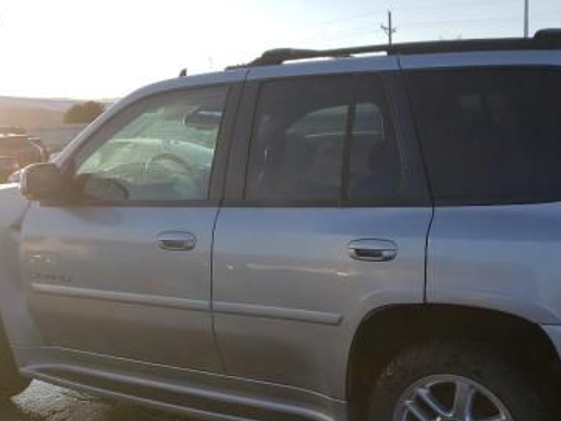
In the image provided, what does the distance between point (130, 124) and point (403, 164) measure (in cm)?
160

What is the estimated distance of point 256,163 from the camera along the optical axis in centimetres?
358

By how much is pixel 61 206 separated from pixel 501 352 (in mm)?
2400

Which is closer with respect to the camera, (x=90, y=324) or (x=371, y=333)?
(x=371, y=333)

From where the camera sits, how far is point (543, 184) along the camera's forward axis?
2803 millimetres

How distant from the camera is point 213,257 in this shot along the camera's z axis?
351 centimetres

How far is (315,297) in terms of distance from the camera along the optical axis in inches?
126

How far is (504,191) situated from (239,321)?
1.27 metres

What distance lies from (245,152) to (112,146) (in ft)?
2.89

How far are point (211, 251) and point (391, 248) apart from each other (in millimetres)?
888

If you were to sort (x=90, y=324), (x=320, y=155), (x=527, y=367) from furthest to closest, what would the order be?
1. (x=90, y=324)
2. (x=320, y=155)
3. (x=527, y=367)

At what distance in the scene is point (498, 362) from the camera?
112 inches

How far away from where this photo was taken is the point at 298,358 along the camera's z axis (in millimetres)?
3307

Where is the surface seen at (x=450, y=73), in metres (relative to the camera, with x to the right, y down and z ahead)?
(0.67, -0.54, 3.15)

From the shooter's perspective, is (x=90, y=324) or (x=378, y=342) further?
(x=90, y=324)

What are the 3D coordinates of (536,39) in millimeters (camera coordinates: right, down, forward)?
(996, -667, 3070)

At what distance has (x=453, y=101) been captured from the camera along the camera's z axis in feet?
10.2

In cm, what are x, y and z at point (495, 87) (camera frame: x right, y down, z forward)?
(82, -47, 304)

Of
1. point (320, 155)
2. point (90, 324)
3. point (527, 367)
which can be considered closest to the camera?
point (527, 367)

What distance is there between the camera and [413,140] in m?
3.14

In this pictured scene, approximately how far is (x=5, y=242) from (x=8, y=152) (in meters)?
20.7

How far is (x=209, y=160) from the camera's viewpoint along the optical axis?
3.75m

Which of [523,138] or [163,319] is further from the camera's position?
[163,319]
